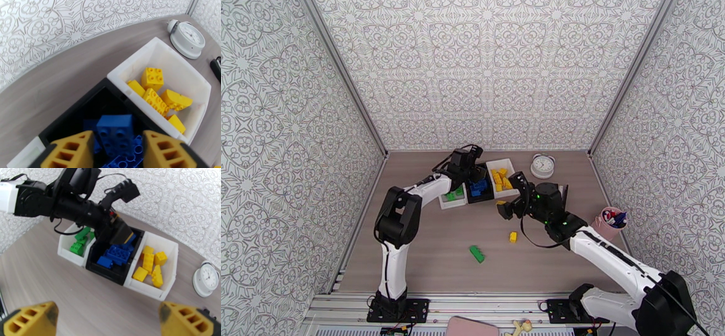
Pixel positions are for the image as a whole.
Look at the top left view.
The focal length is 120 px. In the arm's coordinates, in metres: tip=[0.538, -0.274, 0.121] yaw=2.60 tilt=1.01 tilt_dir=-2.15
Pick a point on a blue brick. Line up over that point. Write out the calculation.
Blue brick: at (114, 132)
Spot straight below the gripper: (117, 137)
Error right in the picture ≈ -0.003 m
Error up in the picture ≈ 0.004 m
Picture right, in the arm's axes = (cos(yaw), sin(yaw)) = (cos(2.60), sin(2.60)) = (-0.857, 0.516)
Picture up, in the arm's axes = (-sin(yaw), cos(yaw)) = (-0.516, -0.857)
Move = error right * picture right + error up * picture up = -0.003 * (-0.857, 0.516) + 0.004 * (-0.516, -0.857) = (0.001, -0.005) m
Target = tip + move = (0.538, -0.274) + (0.001, -0.005) = (0.539, -0.279) m
Distance to move = sqrt(0.001^2 + (-0.005)^2) = 0.005 m
Lined up before the move (within 0.02 m)? 0.005 < 0.02, so yes
